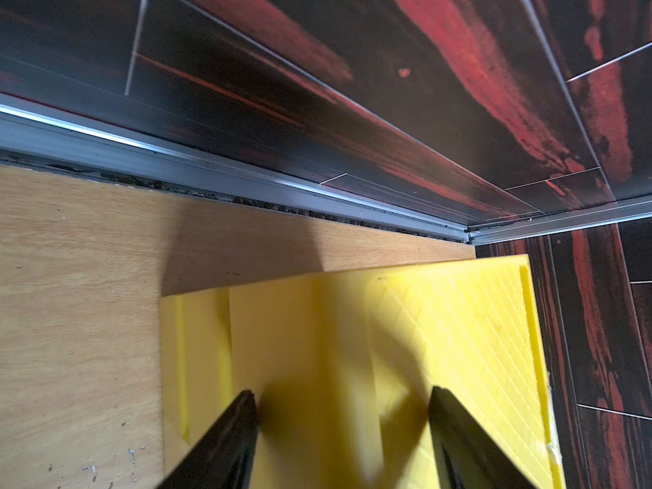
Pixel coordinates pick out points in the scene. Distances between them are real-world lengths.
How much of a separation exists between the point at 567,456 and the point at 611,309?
30.4 cm

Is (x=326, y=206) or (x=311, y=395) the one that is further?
(x=326, y=206)

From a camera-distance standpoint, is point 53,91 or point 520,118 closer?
point 53,91

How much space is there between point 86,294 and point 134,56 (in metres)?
0.16

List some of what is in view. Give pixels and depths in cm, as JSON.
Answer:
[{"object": "back wall", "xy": [318, 127], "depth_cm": 23.9}]

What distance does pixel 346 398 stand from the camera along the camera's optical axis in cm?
6.7

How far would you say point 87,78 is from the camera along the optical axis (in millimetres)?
183

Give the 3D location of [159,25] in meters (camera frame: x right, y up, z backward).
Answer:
(-0.083, 0.103, -0.144)

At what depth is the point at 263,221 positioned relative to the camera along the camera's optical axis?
309 millimetres

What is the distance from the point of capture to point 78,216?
0.700 feet

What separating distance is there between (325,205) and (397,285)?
30.9 centimetres

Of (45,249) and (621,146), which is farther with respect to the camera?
(621,146)

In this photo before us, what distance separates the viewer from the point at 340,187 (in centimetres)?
39.0

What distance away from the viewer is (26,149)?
0.21m

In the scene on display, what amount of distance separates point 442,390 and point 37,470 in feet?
0.85

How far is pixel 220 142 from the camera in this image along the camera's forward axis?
26.6 cm

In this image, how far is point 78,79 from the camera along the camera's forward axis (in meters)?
0.18

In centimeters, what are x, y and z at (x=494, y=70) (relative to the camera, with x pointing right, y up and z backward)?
(10.7, 10.3, -16.9)
